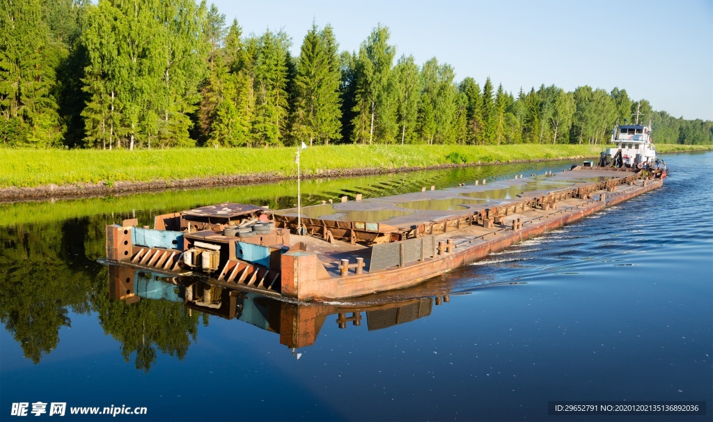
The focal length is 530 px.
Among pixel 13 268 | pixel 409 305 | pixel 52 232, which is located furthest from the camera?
pixel 52 232

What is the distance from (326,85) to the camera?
7106cm

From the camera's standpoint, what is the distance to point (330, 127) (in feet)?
237

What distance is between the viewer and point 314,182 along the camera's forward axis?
55625 millimetres

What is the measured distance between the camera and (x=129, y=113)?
49.8 metres

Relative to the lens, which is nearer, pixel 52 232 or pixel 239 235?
pixel 239 235

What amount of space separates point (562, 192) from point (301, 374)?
32380 millimetres

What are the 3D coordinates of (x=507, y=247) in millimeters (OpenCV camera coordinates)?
(7422, 1800, 26156)

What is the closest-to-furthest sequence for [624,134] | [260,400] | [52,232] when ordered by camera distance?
[260,400] → [52,232] → [624,134]

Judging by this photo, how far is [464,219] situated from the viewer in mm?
27828

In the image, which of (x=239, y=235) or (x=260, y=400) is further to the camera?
(x=239, y=235)

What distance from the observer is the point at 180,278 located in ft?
68.0

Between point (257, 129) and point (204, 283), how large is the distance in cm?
4779

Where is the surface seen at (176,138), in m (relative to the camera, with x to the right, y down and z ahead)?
(-19.50, -7.88, 57.56)

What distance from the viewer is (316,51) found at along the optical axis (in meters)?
70.4

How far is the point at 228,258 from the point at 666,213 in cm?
3290

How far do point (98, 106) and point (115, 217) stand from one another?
2231 cm

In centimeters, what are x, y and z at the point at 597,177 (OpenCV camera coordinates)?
(2515, -352, 5538)

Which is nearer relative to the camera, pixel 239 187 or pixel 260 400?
pixel 260 400

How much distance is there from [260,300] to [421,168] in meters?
59.8

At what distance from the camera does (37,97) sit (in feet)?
174

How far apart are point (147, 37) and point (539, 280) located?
44227mm

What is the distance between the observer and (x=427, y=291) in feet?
62.7
